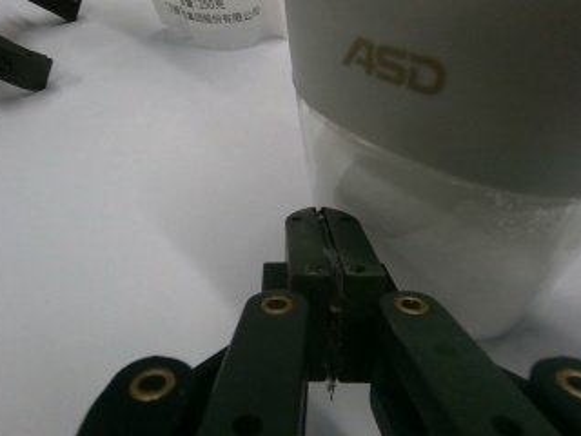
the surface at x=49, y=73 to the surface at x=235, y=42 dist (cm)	12.2
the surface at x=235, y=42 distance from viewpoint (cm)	23.5
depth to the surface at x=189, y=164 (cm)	18.2
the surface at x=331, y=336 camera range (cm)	8.1
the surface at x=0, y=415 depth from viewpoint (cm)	12.4
